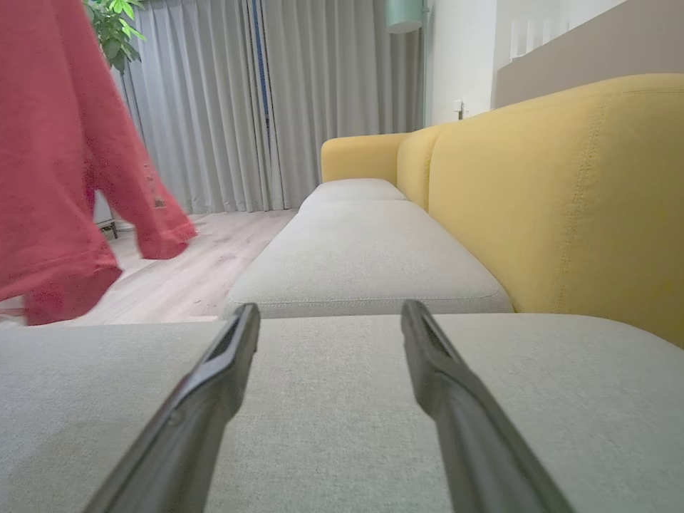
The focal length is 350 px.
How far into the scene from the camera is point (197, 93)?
3568 mm

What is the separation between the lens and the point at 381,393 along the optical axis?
30.5 centimetres

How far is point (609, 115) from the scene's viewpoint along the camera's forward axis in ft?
1.698

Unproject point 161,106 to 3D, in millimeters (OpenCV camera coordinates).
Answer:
(-1845, -1531, 3605)

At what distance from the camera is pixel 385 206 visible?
4.627 feet

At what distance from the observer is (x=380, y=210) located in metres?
1.314

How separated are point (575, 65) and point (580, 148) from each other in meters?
0.735

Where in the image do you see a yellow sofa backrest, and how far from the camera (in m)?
(583,199), 0.539 m

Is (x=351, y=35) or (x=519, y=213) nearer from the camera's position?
(x=519, y=213)

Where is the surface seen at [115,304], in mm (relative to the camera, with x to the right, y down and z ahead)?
(-1010, 213, 1504)

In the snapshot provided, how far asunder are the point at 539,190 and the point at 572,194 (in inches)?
2.87

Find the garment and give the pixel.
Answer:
[21, 164]

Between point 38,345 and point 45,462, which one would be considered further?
point 38,345

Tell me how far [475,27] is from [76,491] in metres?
2.331

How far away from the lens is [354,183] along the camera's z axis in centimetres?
243.2

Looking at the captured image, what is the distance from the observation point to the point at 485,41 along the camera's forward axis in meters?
1.760

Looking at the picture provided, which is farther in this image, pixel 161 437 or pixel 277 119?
pixel 277 119

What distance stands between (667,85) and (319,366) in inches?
24.40

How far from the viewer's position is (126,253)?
236.5cm
